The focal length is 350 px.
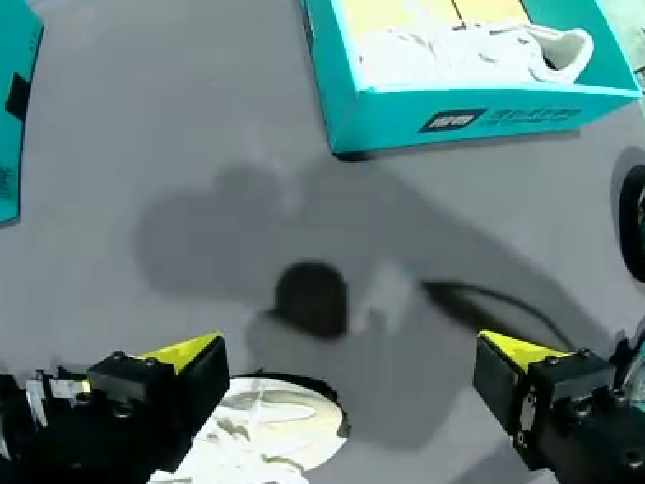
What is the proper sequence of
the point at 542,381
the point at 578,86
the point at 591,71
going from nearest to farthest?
the point at 542,381, the point at 578,86, the point at 591,71

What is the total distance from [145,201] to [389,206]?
0.843ft

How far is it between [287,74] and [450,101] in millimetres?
193

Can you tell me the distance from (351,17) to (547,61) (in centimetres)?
25.9

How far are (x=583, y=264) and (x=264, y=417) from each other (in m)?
0.435

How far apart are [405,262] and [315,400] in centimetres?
16.6

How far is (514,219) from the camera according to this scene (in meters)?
0.372

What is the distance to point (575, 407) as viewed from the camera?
0.059 metres

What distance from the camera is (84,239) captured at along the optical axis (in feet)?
1.058

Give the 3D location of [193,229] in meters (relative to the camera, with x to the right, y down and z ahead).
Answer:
(-0.131, -0.011, 0.336)

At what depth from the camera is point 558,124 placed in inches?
13.68

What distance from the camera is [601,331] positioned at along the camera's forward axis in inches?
14.90

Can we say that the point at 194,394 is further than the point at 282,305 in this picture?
No

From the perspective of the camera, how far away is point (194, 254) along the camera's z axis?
335mm

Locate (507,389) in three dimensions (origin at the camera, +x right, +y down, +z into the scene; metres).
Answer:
(0.054, 0.045, 0.087)

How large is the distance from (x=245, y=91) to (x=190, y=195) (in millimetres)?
127

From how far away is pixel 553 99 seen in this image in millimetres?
258

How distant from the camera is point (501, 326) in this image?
0.362m

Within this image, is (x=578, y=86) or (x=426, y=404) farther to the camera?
(x=426, y=404)

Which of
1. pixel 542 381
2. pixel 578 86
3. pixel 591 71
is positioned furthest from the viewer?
pixel 591 71

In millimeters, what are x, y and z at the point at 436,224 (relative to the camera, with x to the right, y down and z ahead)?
(122, -18, 361)

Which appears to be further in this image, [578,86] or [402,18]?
[402,18]

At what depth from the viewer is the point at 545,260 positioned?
373mm
